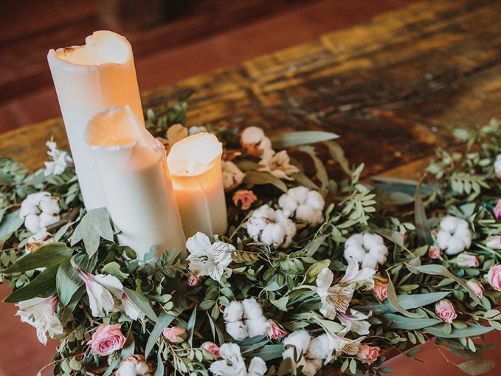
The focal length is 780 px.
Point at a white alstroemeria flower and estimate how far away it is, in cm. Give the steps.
Pixel: (108, 295)
Edges: (75, 270), (139, 318)
Apparent size = √((139 − 75)² + (318 − 270)²) = 80 px
Real size ≈ 7.1 cm
Distance from the camera = focal length × real size ÷ apparent size = 780 × 7.1 ÷ 80 = 69.2 cm
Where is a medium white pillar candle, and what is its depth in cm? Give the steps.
Pixel: (93, 94)
Edges: (85, 207), (99, 31)
Apparent size = √((99 − 85)² + (207 − 31)²) = 177 px
Real size ≈ 15.1 cm
Distance from the camera = focal length × real size ÷ apparent size = 780 × 15.1 ÷ 177 = 66.5 cm
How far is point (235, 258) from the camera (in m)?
0.71
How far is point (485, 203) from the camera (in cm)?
84.7
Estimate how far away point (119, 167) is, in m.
0.63
